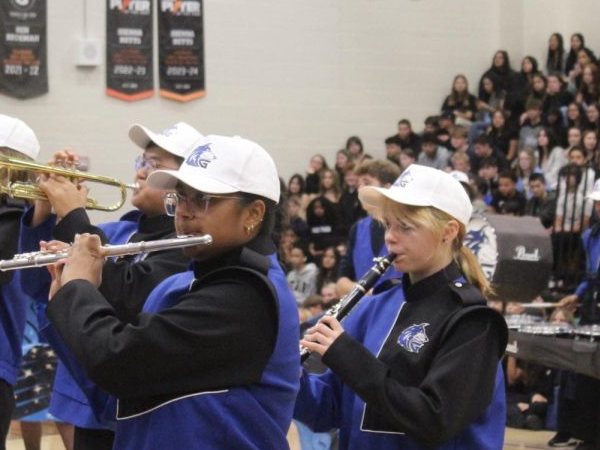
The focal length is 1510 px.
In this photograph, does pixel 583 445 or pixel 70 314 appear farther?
pixel 583 445

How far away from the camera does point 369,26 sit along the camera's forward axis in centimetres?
1980

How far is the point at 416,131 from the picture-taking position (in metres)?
20.1

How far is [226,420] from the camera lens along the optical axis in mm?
3578

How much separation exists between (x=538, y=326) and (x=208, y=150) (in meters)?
7.40

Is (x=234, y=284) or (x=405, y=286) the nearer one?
(x=234, y=284)

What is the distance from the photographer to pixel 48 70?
1779 cm

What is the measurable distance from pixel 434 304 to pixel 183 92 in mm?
14574

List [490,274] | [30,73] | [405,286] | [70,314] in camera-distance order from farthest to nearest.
[30,73]
[490,274]
[405,286]
[70,314]

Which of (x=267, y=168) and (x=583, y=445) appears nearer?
(x=267, y=168)

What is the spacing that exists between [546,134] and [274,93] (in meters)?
3.51

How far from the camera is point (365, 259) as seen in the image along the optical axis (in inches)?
386

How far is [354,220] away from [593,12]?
5435mm

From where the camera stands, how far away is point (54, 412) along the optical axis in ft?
17.0

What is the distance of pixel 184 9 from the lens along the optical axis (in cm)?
1847

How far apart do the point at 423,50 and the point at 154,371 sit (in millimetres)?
17079

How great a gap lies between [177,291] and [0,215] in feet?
7.02

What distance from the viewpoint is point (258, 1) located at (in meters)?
19.0

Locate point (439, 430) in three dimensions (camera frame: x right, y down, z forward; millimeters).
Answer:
(358, 528, 3911)

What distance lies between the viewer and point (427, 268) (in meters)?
4.20

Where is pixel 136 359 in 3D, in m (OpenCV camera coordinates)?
(-0.38, 0.31, 3.48)

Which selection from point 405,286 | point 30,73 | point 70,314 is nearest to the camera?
point 70,314

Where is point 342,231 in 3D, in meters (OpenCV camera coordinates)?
(0.49, 0.07, 17.36)
